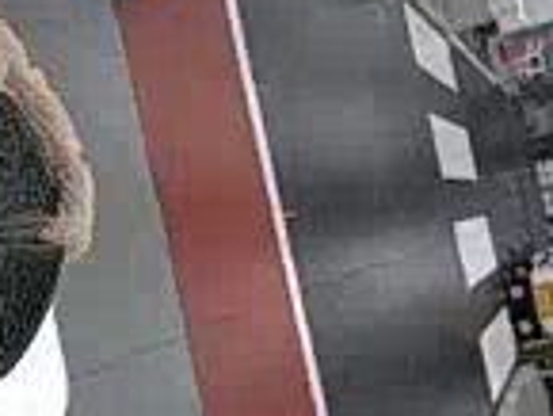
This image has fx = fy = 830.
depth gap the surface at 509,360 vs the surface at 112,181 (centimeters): 555
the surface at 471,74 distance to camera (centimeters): 973
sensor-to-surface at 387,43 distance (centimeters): 582
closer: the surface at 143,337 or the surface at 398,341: surface at 143,337
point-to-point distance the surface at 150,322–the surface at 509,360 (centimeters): 622
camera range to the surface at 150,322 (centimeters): 223
